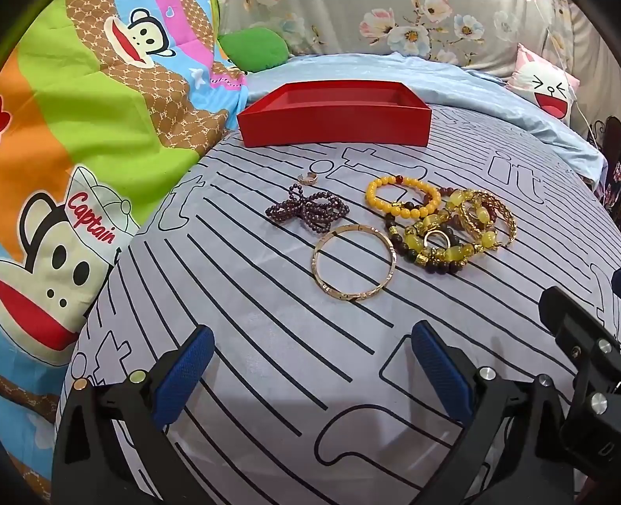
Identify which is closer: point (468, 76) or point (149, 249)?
point (149, 249)

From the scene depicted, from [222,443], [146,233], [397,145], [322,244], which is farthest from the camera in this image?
[397,145]

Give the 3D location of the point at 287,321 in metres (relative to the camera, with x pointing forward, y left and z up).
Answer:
(0.133, 0.013, -0.039)

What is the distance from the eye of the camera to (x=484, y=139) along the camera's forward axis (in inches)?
10.94

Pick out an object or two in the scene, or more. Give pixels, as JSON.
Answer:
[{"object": "gold bangle", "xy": [353, 265]}]

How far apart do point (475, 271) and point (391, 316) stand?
0.071 m

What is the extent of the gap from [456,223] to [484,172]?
114 mm

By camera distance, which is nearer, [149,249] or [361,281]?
[361,281]

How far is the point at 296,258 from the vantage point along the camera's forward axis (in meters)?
0.164

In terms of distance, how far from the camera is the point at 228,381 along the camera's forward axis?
4.36 inches

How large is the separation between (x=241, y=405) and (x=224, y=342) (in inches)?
1.53

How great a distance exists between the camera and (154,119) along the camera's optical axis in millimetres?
270

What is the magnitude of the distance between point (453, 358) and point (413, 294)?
6.3cm

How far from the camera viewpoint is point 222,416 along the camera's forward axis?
9.7cm

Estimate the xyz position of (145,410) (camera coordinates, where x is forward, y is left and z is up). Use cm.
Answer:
(4.7, 4.9, -4.6)

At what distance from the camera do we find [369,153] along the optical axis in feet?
0.817

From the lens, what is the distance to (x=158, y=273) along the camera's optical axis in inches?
6.56

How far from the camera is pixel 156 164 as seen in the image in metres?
0.270
